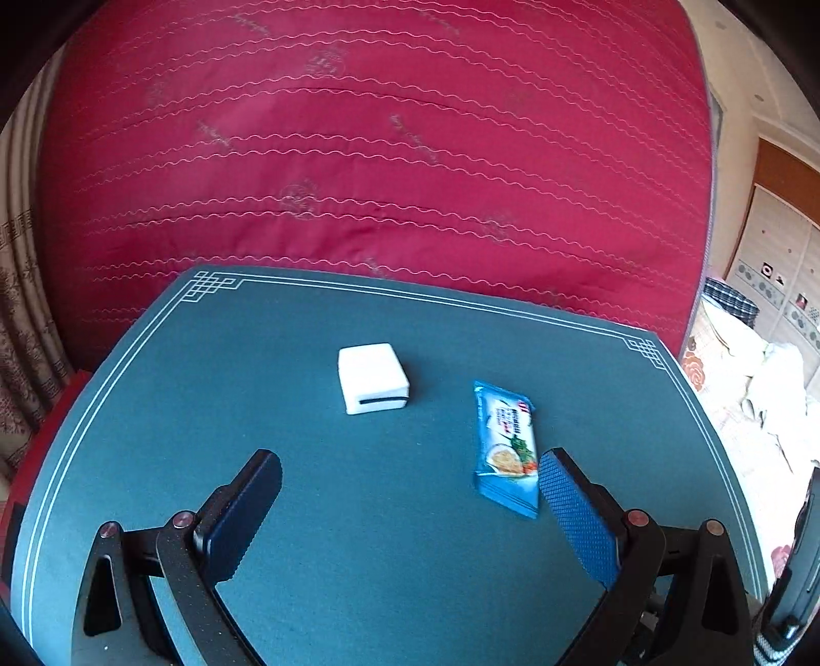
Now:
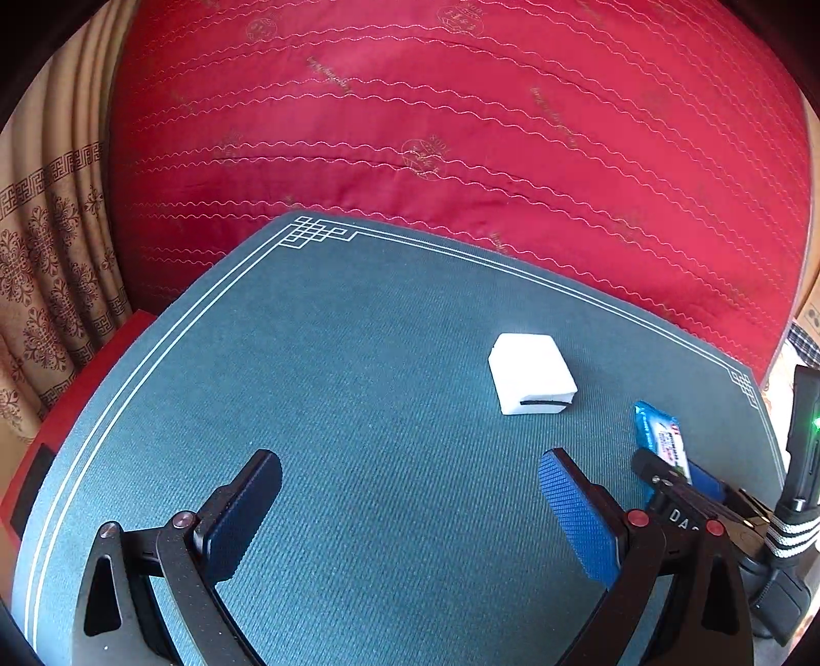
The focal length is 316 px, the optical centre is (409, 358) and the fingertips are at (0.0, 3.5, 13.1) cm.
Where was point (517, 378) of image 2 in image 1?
[355, 383]
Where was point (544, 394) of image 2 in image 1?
[378, 392]
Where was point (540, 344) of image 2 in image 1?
[377, 351]
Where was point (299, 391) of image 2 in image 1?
[195, 416]
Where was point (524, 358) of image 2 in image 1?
[362, 365]
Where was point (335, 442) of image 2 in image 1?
[221, 450]
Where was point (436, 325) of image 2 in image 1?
[302, 350]
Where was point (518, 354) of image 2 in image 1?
[358, 362]
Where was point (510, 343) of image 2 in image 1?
[350, 354]
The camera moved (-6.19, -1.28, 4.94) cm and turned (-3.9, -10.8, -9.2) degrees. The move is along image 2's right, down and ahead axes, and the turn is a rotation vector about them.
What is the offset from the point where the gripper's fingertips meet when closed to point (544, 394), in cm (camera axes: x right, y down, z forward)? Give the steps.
Same point in image 1: (378, 392)
Lens distortion: too large to triangulate
Estimated depth ≈ 17.8 cm
Right of the camera ≈ 8.1 cm
Down from the camera ≈ 2.2 cm
From the fingertips = (right, down, depth) - fingertips = (8.1, 2.2, 17.8) - (0.0, 3.5, 13.1) = (8.1, -1.3, 4.7) cm
Between the fingers? no
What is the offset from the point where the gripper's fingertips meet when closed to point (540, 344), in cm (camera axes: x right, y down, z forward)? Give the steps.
Same point in image 1: (377, 351)
Lens distortion: too large to triangulate
Estimated depth ≈ 19.7 cm
Right of the camera ≈ 8.7 cm
Down from the camera ≈ -0.9 cm
From the fingertips = (right, down, depth) - fingertips = (8.7, -0.9, 19.7) - (0.0, 3.5, 13.1) = (8.7, -4.4, 6.6) cm
Between the fingers? no
